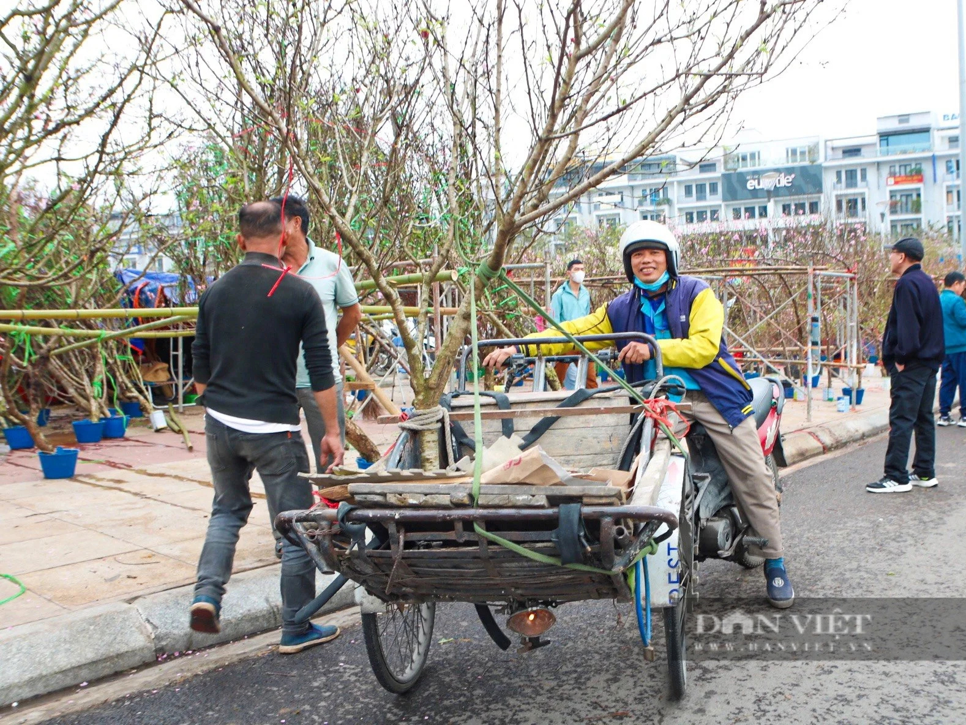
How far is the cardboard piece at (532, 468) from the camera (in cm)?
266.2
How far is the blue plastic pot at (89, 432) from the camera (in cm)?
948.4
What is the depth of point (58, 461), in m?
7.520
